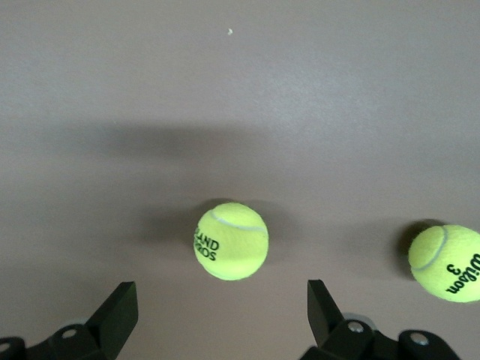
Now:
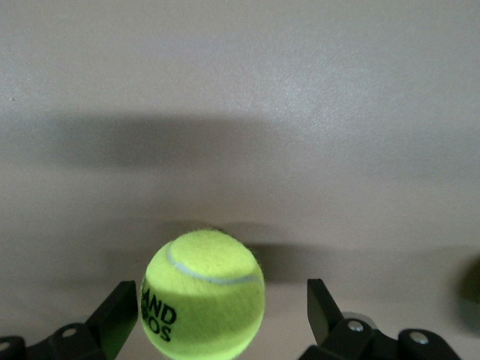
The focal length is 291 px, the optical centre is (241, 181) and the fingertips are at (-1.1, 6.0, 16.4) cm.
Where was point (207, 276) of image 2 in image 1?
[236, 225]
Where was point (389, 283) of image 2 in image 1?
[350, 242]
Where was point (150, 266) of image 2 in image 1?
[201, 221]
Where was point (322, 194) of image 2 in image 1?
[305, 182]
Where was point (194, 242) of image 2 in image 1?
[227, 207]
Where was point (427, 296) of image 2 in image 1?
[375, 251]
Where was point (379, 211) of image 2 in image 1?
[342, 194]
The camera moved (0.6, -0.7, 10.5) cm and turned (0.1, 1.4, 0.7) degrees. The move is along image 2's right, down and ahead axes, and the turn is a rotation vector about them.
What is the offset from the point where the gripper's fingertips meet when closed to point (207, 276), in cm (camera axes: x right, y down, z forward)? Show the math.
Same point in image 1: (236, 225)
Lens distortion: small
With the camera's turn undone = (236, 225) rotated by (-0.1, -1.4, -0.7) degrees = (229, 226)
Parallax in y = 226 - 276 = -50 px
Pixels from centre = 226 - 181 = 45 px
Depth = (focal length * move down - pixels from centre * move ahead) / parallax = (291 * (-0.7) - 45 * 10.5) / (-50) = (-203.7 - 472.5) / (-50) = -676.2 / (-50) = 13.5 cm
Right of the camera = (x - centre x) * depth / focal length = (207 - 241) * 13.5 / 291 = -1.6 cm
Down from the camera = (y - centre y) * depth / focal length = (276 - 181) * 13.5 / 291 = 4.4 cm
Offset = (right, down, depth) - fingertips = (-1.6, 4.4, 13.5) - (-1.1, 6.0, 16.4) = (-0.5, -1.6, -2.9) cm
If I closed now, would that point be between the fingertips? no
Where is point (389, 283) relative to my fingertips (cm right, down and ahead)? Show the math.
Same point in image 1: (350, 242)
Lens distortion: small
With the camera's turn undone = (350, 242) rotated by (-0.1, -1.4, -0.7) degrees = (343, 241)
Parallax in x = 343 - 389 = -46 px
Pixels from centre = 343 - 241 = 102 px
Depth = (focal length * move right - pixels from centre * move ahead) / parallax = (291 * 0.6 - 102 * 10.5) / (-46) = (174.6 - 1071) / (-46) = -896.4 / (-46) = 19.5 cm
Right of the camera = (x - centre x) * depth / focal length = (389 - 241) * 19.5 / 291 = 9.9 cm
Down from the camera = (y - centre y) * depth / focal length = (283 - 181) * 19.5 / 291 = 6.8 cm
Offset = (right, down, depth) - fingertips = (9.9, 6.8, 19.5) - (-1.1, 6.0, 16.4) = (11.0, 0.8, 3.1) cm
If I closed now, would that point be between the fingertips? no
